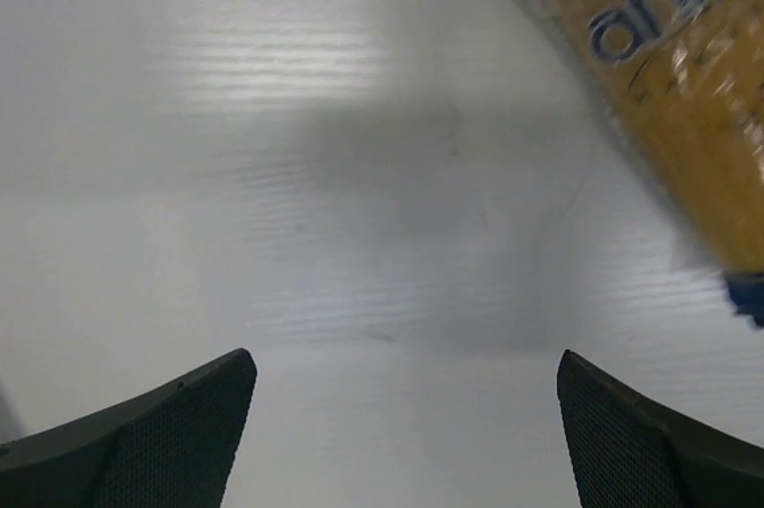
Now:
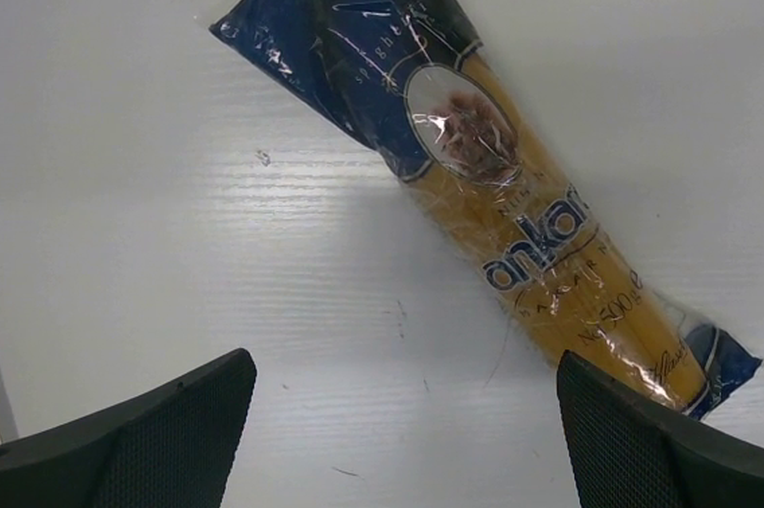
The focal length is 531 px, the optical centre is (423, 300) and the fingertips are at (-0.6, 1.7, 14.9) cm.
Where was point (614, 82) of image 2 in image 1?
out of view
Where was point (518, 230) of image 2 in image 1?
out of view
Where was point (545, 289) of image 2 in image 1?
[683, 52]
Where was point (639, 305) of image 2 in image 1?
out of view
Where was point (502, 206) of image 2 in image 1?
out of view
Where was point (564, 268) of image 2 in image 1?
[718, 15]
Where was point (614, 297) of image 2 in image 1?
out of view
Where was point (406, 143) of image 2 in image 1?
out of view
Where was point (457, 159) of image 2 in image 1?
out of view
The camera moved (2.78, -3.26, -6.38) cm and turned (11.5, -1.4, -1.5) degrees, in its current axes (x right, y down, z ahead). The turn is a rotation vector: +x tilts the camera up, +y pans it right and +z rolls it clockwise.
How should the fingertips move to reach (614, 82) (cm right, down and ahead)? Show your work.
In image 1: out of view, so can't triangulate
Depth by eye ~ 23.4 cm
Right of the camera = (x - centre x) * depth / focal length = (614 - 423) * 23.4 / 531 = 8.4 cm
Down from the camera = (y - centre y) * depth / focal length = (82 - 300) * 23.4 / 531 = -9.6 cm
Offset = (right, down, depth) - fingertips = (8.4, -9.6, 23.4) - (-0.6, 1.7, 14.9) = (9.0, -11.3, 8.5) cm
Between the fingers? no
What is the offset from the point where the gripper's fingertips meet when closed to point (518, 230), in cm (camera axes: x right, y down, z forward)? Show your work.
In image 1: out of view, so can't triangulate
Depth by eye ~ 21.2 cm
Right of the camera = (x - centre x) * depth / focal length = (518 - 423) * 21.2 / 531 = 3.8 cm
Down from the camera = (y - centre y) * depth / focal length = (230 - 300) * 21.2 / 531 = -2.8 cm
Offset = (right, down, depth) - fingertips = (3.8, -2.8, 21.2) - (-0.6, 1.7, 14.9) = (4.4, -4.5, 6.3) cm
Between the fingers? no
